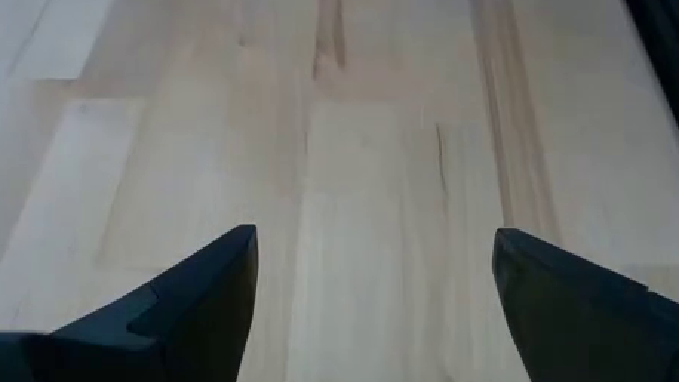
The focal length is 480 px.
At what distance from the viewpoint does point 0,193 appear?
24.1 cm

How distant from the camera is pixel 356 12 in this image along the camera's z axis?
0.988 ft

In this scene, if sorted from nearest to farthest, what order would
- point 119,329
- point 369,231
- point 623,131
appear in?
point 119,329
point 369,231
point 623,131

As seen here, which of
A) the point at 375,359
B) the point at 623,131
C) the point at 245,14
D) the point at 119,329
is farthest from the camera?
the point at 245,14

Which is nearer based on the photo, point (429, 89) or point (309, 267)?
point (309, 267)

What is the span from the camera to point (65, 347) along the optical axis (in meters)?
0.04

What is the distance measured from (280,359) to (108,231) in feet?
0.34

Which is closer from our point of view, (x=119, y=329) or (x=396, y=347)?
(x=119, y=329)

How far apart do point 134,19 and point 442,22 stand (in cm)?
19.9

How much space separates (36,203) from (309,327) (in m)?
0.15

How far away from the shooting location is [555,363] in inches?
3.33

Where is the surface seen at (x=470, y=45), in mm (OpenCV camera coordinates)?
(78, -87, 284)

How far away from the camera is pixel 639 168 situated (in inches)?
9.44

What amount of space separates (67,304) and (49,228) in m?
0.04

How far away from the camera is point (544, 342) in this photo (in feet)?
0.29

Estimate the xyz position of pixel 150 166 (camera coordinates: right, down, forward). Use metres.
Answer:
(-0.099, -0.013, 0.247)

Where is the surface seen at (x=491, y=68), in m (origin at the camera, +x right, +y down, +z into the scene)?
(0.087, -0.070, 0.275)

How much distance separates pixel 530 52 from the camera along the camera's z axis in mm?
280

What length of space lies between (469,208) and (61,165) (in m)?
0.21

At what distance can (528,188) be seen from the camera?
235mm

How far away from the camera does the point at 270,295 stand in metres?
0.21

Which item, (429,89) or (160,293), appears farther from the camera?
(429,89)

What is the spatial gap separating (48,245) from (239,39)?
158 mm
